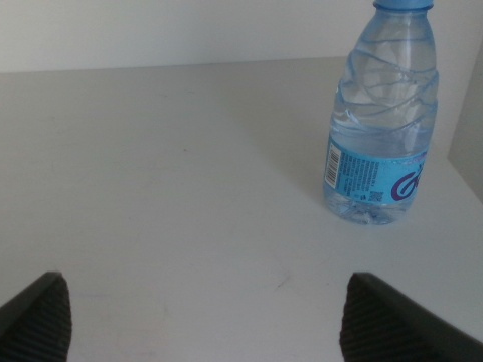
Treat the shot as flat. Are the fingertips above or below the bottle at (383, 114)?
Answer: below
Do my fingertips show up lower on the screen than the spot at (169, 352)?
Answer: no
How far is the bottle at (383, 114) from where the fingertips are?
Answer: roughly 216 millimetres
